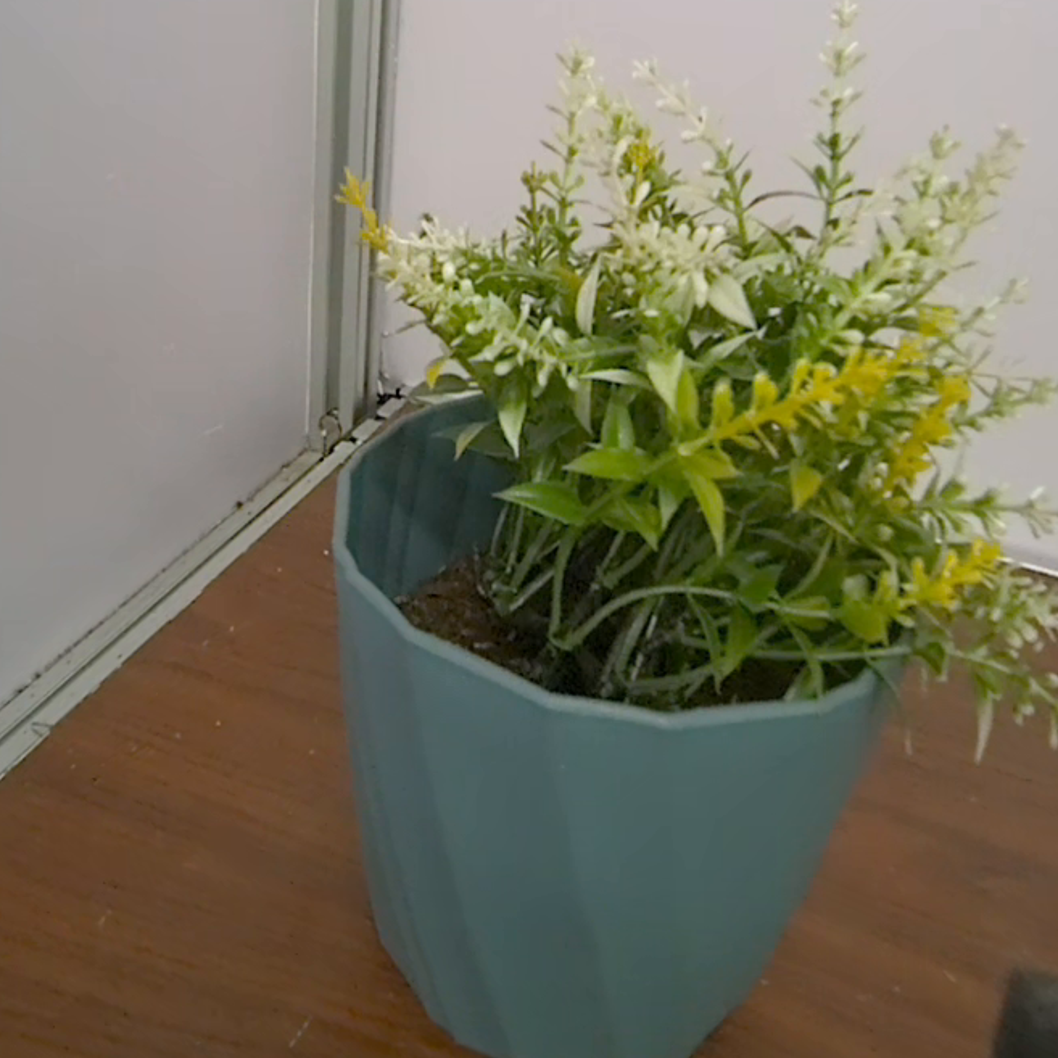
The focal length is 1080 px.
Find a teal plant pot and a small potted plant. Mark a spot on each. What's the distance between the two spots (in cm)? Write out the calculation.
Teal plant pot: pixel (588, 844), depth ~ 21.3 cm
Small potted plant: pixel (664, 482), depth ~ 18.9 cm
Offset across the image ~ 6.9 cm
Depth offset = 21.3 - 18.9 = 2.4 cm
Distance = sqrt(offset across the image**2 + depth offset**2) = sqrt(6.9**2 + 2.4**2) = 7.3 cm
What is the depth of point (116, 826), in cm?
31.6
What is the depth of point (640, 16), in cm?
50.2
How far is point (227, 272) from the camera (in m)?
0.496
